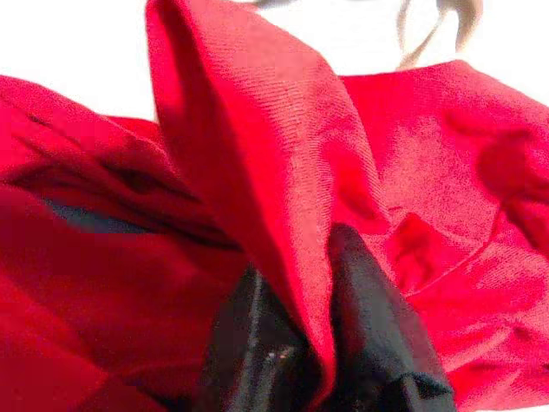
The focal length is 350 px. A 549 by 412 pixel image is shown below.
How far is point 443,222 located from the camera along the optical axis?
4.23 inches

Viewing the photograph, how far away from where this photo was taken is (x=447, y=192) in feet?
0.355

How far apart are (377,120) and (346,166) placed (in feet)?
0.089

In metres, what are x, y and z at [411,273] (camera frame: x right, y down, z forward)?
(0.041, 0.020, 0.104)

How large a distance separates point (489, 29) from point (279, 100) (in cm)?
11.0

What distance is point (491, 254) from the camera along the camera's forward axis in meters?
0.106

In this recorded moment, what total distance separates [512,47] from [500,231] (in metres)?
0.069

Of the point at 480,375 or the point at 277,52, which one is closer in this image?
the point at 277,52

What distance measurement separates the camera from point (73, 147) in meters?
0.126

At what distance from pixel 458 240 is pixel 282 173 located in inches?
2.93

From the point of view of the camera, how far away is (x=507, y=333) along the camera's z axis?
101 mm

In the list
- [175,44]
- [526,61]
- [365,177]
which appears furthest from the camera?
[526,61]

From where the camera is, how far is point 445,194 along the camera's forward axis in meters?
0.108

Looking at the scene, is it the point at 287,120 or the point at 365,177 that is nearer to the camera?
the point at 287,120

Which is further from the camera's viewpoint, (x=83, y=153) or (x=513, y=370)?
(x=83, y=153)

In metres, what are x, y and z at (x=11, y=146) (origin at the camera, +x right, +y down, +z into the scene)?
(-0.095, -0.022, 0.127)

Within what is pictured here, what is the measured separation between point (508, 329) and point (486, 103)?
0.069m

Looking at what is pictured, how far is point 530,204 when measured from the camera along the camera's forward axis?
4.25 inches

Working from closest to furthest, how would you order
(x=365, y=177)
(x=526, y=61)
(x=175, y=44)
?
(x=175, y=44), (x=365, y=177), (x=526, y=61)

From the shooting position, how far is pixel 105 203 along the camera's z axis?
0.129 m

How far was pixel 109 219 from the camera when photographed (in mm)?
127

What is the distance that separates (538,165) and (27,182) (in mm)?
171

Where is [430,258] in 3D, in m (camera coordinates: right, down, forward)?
(0.047, 0.016, 0.105)
